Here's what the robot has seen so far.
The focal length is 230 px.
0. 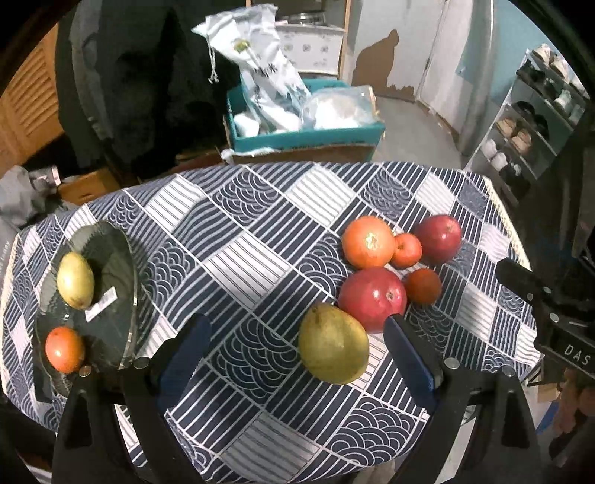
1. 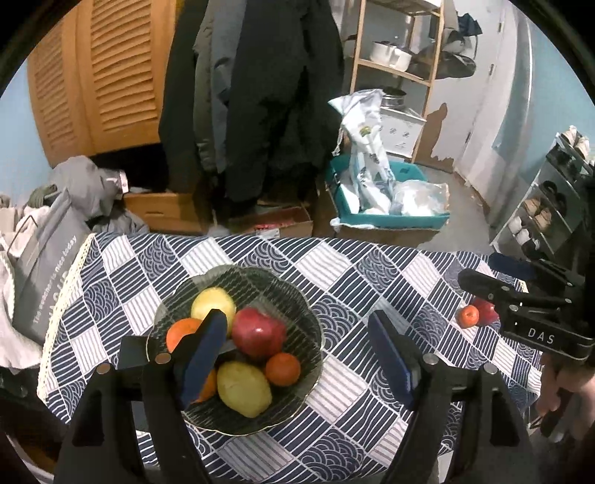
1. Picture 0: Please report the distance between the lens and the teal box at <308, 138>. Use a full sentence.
The distance from the camera to the teal box at <308, 138> comes out to 42.7 cm.
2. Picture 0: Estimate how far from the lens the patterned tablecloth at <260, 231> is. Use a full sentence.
From where the picture was taken, the patterned tablecloth at <260, 231> is about 28.0 cm away.
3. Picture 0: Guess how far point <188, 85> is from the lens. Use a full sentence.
The range from the camera to point <188, 85> is 39.3 cm.
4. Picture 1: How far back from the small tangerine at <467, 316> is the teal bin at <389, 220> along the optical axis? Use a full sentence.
The teal bin at <389, 220> sits deeper in the scene than the small tangerine at <467, 316>, by 21.3 cm.
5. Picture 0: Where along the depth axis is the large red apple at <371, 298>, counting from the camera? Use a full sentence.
The camera is separated from the large red apple at <371, 298> by 19.8 cm.
